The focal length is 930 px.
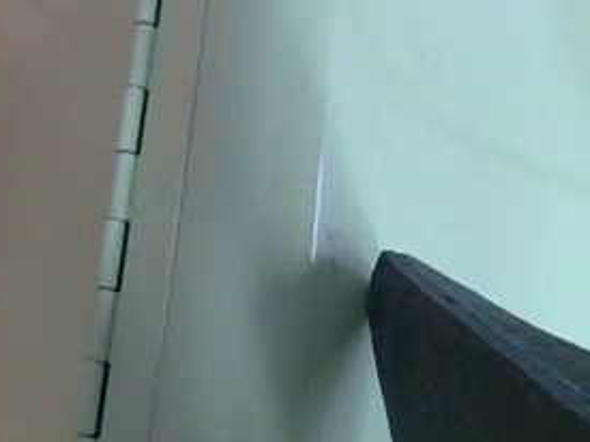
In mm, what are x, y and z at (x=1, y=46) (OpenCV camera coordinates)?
(-97, -58, 293)

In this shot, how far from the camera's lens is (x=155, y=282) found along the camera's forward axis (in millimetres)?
155

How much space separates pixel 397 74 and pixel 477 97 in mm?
20

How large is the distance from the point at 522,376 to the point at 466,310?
2.0cm

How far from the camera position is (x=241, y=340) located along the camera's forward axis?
0.478ft

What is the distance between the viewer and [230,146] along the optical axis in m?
0.15

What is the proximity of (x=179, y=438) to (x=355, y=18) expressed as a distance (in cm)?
7.5

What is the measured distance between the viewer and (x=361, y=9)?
162 millimetres

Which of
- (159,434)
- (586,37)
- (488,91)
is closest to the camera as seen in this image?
(159,434)

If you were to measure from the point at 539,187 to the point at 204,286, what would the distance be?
73 millimetres

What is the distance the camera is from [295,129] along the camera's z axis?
6.03 inches

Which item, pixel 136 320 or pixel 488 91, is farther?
pixel 488 91

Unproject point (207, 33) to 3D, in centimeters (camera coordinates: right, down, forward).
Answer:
(-1.5, -3.3, 16.0)

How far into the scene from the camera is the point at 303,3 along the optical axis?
6.17 inches

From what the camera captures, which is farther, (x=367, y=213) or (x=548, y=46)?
(x=548, y=46)

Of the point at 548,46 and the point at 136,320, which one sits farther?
the point at 548,46

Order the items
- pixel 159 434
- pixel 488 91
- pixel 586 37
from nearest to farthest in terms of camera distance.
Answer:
pixel 159 434
pixel 488 91
pixel 586 37

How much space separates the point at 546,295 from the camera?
18.6cm

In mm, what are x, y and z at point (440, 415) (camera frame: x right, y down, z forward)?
(18, 25, 126)

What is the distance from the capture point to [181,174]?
15.7cm

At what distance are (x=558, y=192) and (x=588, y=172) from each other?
0.43 inches

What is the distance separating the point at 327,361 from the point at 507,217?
0.05m

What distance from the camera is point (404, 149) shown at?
16.6 centimetres
